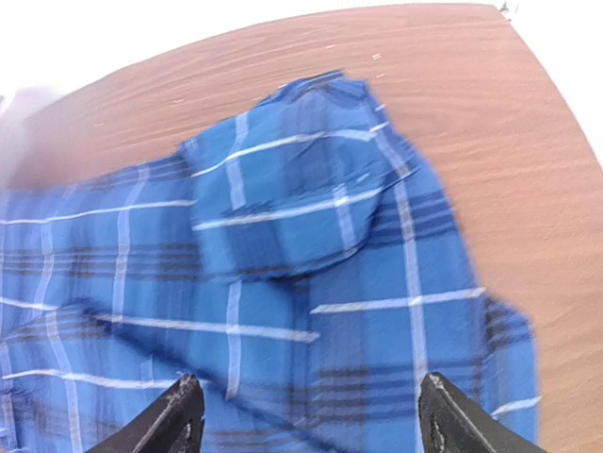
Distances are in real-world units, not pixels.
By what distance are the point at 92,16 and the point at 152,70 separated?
0.535 feet

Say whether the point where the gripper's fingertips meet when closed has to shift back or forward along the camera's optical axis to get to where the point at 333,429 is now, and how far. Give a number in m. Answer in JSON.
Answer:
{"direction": "forward", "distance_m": 0.086}

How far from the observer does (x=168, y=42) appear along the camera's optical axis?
0.433 m

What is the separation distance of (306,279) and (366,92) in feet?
0.496

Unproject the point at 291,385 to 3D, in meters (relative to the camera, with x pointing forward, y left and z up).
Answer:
(0.198, 0.010, -0.109)

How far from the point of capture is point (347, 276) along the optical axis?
224mm

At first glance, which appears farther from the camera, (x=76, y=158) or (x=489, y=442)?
(x=76, y=158)

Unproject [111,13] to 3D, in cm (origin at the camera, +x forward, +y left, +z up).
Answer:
(36.7, 31.0, 33.5)

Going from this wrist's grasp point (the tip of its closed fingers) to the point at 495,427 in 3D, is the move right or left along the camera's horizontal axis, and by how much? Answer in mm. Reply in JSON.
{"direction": "right", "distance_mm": 43}

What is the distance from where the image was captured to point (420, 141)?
270 millimetres

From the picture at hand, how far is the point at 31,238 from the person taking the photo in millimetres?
287

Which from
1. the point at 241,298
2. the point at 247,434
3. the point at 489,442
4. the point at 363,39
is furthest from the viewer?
the point at 363,39

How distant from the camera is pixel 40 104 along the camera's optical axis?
472mm

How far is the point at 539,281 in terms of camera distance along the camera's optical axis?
201 millimetres

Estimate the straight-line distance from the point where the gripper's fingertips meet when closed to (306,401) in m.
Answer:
0.117

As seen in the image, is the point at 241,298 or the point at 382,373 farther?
the point at 241,298

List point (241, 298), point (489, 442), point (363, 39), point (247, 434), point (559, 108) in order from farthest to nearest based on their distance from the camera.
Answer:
point (363, 39)
point (559, 108)
point (241, 298)
point (247, 434)
point (489, 442)

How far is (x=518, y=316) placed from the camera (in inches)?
7.19

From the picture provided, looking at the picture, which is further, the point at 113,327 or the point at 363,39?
the point at 363,39

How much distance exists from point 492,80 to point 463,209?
0.173m

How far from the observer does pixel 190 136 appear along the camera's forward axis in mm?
323

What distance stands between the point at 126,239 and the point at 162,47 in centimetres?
34.9

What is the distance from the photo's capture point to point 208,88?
0.352m

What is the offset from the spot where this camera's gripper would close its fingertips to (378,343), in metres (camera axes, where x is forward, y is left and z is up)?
(0.107, -0.046, -0.025)

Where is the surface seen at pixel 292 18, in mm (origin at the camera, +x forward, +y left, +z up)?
(390, 19, 291)

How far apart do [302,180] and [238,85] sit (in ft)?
0.671
